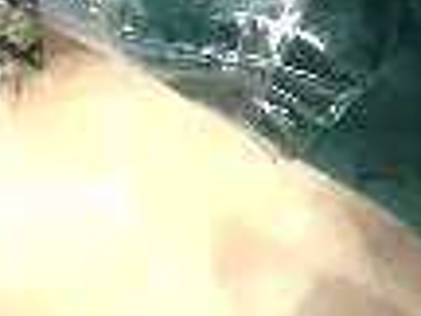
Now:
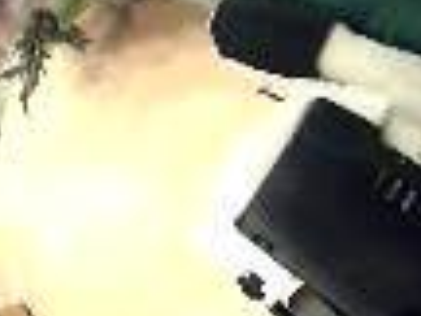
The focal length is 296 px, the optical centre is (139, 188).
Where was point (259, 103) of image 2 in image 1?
[149, 89]
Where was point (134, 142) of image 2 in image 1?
[39, 142]
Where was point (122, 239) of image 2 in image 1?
[34, 250]
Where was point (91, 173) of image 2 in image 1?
[6, 177]
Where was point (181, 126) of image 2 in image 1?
[77, 122]
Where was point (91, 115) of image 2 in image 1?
[6, 114]
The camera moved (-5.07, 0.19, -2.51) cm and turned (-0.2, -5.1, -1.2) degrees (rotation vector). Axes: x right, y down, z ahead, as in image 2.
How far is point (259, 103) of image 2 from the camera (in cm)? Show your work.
In image 1: (149, 89)
Lens distortion: too large to triangulate
Estimated depth ≈ 16.0 cm
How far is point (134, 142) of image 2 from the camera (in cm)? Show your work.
In image 1: (39, 142)
Lens distortion: too large to triangulate
Estimated depth ≈ 24.4 cm
